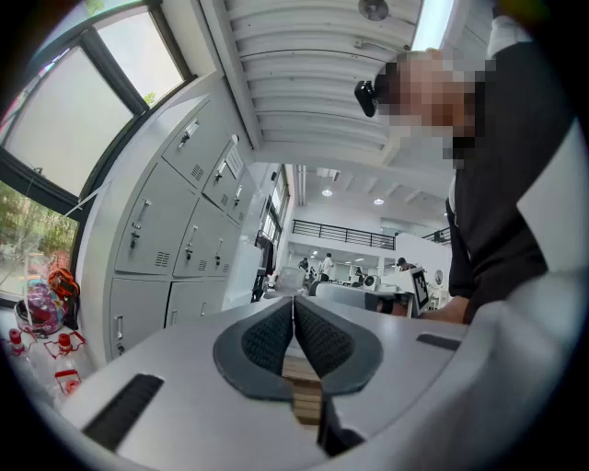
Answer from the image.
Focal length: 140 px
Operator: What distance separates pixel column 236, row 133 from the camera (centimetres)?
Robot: 146.6 centimetres
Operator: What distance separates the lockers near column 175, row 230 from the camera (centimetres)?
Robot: 53.4 centimetres
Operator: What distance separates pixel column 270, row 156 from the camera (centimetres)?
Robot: 199.2 centimetres
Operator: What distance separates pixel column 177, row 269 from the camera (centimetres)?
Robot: 55.8 centimetres
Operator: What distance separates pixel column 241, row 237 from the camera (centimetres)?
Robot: 127.1 centimetres
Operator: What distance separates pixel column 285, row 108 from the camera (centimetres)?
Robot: 139.3 centimetres
